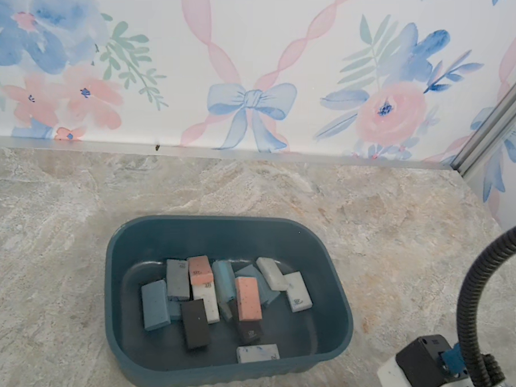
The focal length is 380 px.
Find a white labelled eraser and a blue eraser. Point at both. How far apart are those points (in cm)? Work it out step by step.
White labelled eraser: at (266, 263), depth: about 47.2 cm
Blue eraser: at (156, 309), depth: about 38.4 cm
Offset in the image plane: about 11.9 cm
Depth offset = 47.2 - 38.4 = 8.8 cm
Straight-line distance = sqrt(offset in the image plane^2 + depth offset^2) = sqrt(11.9^2 + 8.8^2) = 14.8 cm
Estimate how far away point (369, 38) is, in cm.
57.3
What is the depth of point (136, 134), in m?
0.584
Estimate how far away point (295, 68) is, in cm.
57.8
